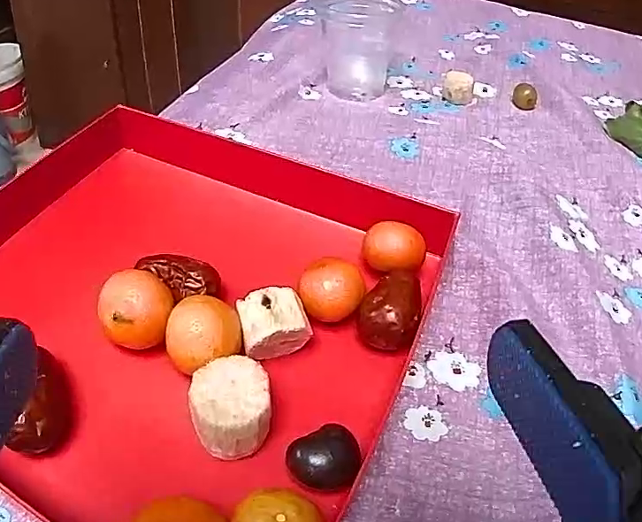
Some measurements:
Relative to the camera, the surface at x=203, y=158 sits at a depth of 32.9 cm.
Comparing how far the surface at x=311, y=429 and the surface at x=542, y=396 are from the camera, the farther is the surface at x=311, y=429.
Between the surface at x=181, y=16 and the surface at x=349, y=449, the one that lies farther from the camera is the surface at x=181, y=16.
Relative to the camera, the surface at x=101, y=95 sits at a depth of 148.6 cm.
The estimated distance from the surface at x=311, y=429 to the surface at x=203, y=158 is 18.5 cm.
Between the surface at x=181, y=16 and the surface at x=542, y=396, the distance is 155.5 cm.
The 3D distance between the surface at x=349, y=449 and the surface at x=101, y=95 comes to 155.6 cm.
